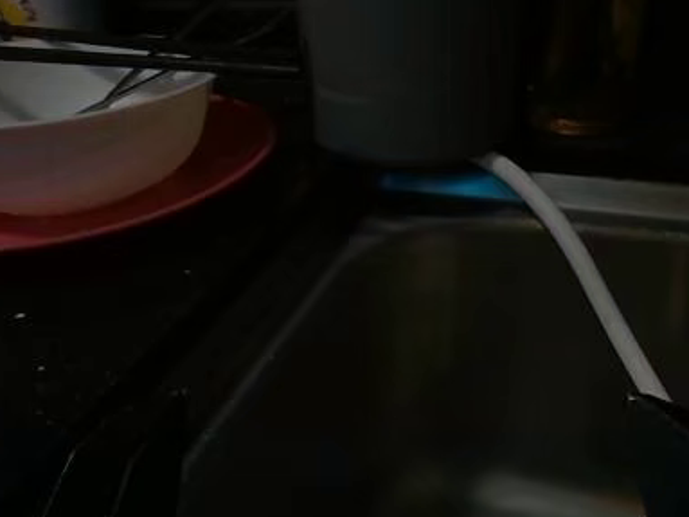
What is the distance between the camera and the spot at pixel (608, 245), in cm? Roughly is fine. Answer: Around 37cm.
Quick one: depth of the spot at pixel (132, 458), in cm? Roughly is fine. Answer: Close to 8cm.
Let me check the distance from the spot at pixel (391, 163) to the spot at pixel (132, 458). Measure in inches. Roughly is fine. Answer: Straight line: 12in.
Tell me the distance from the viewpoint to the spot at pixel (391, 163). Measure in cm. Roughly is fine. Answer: I'd say 37cm.
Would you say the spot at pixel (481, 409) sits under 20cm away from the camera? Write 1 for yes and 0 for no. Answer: 0
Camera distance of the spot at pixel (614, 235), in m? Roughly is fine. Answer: 0.37m, roughly.
